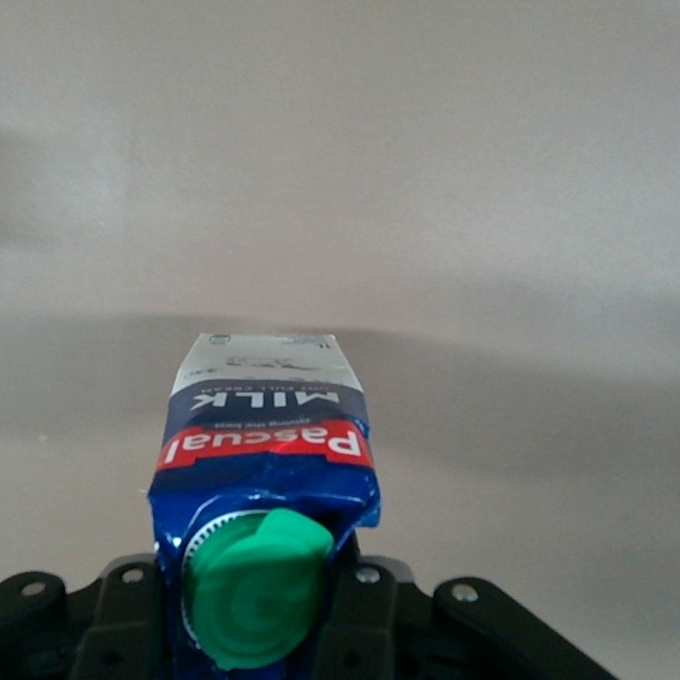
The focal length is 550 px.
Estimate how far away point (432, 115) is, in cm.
38.1
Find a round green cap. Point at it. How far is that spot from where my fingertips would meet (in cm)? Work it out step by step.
Where the fingertips would meet: pixel (267, 553), depth: about 16.4 cm
Round green cap: pixel (255, 573), depth: about 11.4 cm
Forward = object depth - fingertip depth = 11.4 - 16.4 = -5.0 cm
Right of the fingertips: about 0.1 cm
Down from the fingertips: about -1.5 cm
Total distance = sqrt(forward^2 + right^2 + down^2) = sqrt((-5.0)^2 + 0.1^2 + (-1.5)^2) = 5.2 cm
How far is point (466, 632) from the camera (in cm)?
10.1
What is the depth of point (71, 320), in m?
0.399
